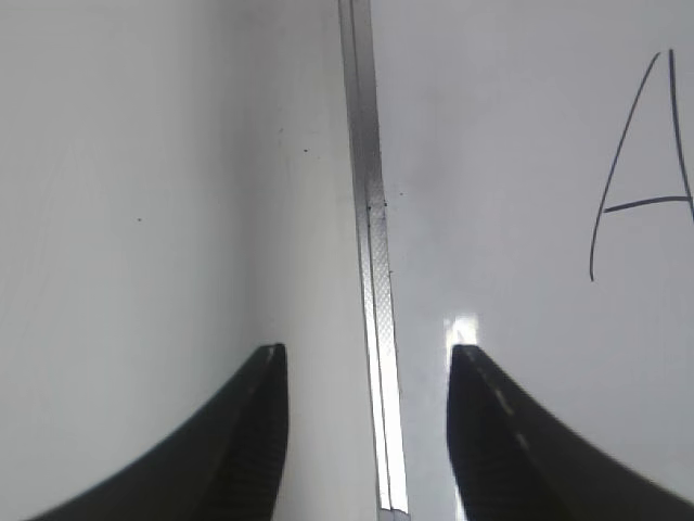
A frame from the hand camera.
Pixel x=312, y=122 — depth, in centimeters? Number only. 33.0
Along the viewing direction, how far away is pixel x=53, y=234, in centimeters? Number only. 34.9
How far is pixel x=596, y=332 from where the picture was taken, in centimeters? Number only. 32.2
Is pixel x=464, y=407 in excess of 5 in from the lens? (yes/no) no
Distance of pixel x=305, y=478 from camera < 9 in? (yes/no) no
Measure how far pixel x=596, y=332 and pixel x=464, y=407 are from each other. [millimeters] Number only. 258
